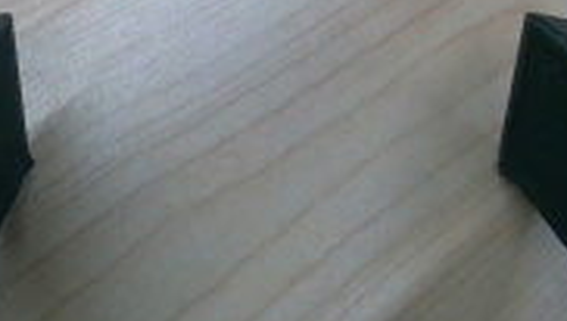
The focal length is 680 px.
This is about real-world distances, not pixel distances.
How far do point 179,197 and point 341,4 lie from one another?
1.69 inches

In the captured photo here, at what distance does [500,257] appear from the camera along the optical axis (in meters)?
0.105

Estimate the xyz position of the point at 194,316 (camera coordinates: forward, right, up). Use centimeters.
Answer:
(9.8, -1.3, -2.2)

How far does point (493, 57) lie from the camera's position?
0.376ft

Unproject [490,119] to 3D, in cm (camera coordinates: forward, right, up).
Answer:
(11.1, 3.3, 0.7)

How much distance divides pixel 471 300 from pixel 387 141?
0.026 metres

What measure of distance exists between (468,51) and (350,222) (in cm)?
3.6

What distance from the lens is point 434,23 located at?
115 millimetres

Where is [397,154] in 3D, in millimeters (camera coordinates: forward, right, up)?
(108, 17, 1)

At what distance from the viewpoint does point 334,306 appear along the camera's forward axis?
100mm

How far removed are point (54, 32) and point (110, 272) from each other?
0.040 m

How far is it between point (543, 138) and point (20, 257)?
0.242 ft

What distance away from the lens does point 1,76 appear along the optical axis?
0.082 m

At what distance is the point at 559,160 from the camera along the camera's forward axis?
88 mm

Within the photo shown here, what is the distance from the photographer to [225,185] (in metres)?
0.103

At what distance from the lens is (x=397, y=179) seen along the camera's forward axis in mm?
107

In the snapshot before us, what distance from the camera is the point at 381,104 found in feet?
0.361

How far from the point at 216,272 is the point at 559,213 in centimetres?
4.6
